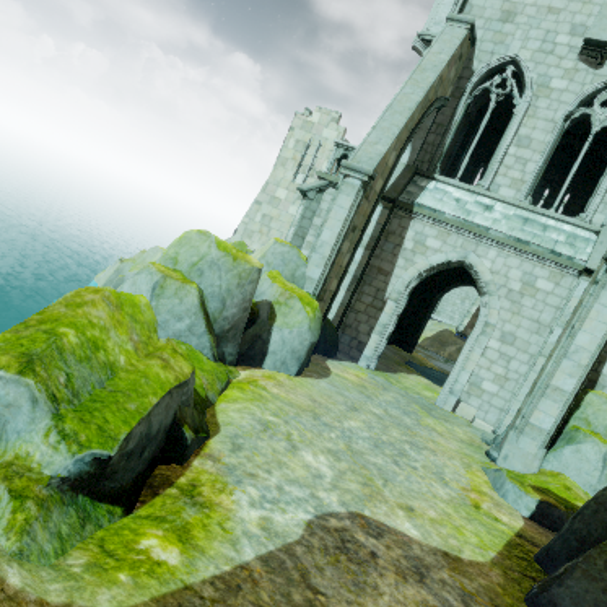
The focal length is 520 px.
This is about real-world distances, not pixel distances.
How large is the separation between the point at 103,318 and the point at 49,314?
0.73 metres

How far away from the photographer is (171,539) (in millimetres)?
5153

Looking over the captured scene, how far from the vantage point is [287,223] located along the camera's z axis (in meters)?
45.7

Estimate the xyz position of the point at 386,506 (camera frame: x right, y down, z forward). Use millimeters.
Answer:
(1257, 3212, 8282)

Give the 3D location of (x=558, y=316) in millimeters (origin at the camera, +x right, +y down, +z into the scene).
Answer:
(7689, 452, 17185)

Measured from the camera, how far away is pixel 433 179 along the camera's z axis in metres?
19.4

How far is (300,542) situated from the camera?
6150mm

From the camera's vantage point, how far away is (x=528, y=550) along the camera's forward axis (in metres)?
9.15

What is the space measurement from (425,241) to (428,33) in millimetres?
7311

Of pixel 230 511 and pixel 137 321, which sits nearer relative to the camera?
pixel 230 511

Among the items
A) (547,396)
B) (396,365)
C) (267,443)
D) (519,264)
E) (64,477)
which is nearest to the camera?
(64,477)

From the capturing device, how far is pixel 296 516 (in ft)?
22.0

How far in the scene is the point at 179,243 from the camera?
11893 millimetres

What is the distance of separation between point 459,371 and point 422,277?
11.3 ft

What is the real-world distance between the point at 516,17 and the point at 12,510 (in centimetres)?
2083

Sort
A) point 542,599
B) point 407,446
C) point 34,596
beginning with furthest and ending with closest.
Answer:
point 407,446 → point 542,599 → point 34,596

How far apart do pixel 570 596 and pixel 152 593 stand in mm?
5463

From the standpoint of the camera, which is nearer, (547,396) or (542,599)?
(542,599)

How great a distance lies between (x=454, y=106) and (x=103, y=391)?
686 inches

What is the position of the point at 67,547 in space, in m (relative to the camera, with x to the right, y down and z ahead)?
(-2.20, 2.28, 4.50)

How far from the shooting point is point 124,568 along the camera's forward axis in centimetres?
442

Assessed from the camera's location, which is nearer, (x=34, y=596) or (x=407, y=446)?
(x=34, y=596)

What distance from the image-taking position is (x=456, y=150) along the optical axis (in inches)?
1014
